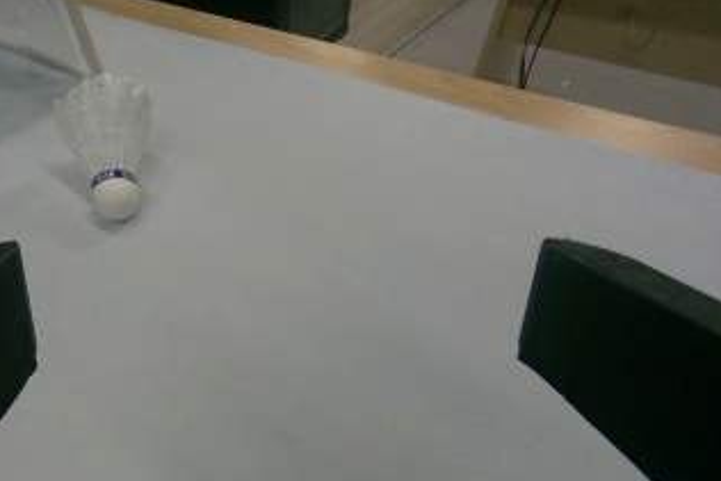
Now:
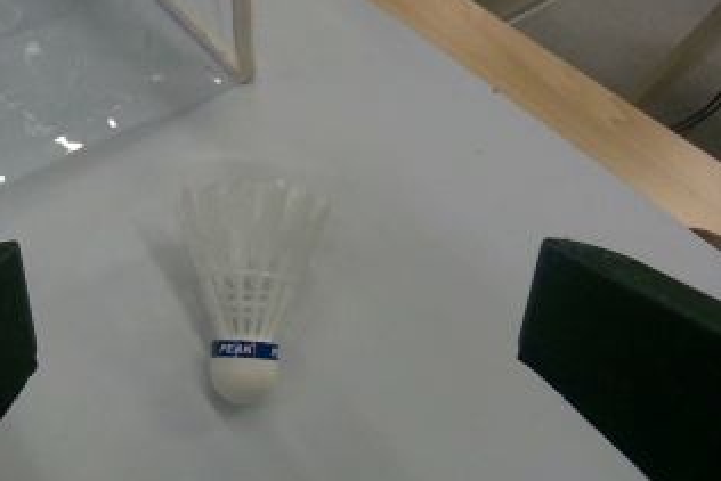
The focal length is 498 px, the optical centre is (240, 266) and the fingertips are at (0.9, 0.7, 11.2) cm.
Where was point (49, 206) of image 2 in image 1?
out of view
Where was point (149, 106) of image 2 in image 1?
[32, 107]
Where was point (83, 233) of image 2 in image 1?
out of view
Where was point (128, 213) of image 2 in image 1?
[29, 157]
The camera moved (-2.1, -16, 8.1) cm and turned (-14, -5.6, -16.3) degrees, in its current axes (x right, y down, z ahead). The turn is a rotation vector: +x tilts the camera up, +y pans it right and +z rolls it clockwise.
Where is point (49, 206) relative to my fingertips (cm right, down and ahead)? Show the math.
Same point in image 1: out of view, so can't triangulate
Depth ≈ 23.2 cm
Right of the camera = (x - centre x) × depth / focal length = (49 - 240) × 23.2 / 498 = -8.9 cm
Down from the camera = (y - centre y) × depth / focal length = (206 - 266) × 23.2 / 498 = -2.8 cm
Offset = (right, down, depth) - fingertips = (-8.9, -2.8, 23.2) - (0.9, 0.7, 11.2) = (-9.8, -3.5, 12.0) cm
Is that point where the fingertips would close? no
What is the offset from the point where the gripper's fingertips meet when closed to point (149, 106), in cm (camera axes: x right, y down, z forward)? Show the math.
Same point in image 1: (32, 107)
Lens distortion: small
Corrected for the turn = (32, 107) rotated by (14, 5.6, 16.3) degrees = (139, -85)
Parallax in y = -85 - 106 = -191 px
Pixels from centre = -85 - 266 = -351 px
Depth = (focal length × move down - pixels from centre × move ahead) / parallax = (498 × (-16) - (-351) × 8.1) / (-191) = (-7968 - (-2843.1)) / (-191) = -5124.9 / (-191) = 26.8 cm
Right of the camera = (x - centre x) × depth / focal length = (149 - 240) × 26.8 / 498 = -4.9 cm
Down from the camera = (y - centre y) × depth / focal length = (106 - 266) × 26.8 / 498 = -8.6 cm
Offset = (right, down, depth) - fingertips = (-4.9, -8.6, 26.8) - (0.9, 0.7, 11.2) = (-5.8, -9.3, 15.6) cm
Is that point where the fingertips would close? no
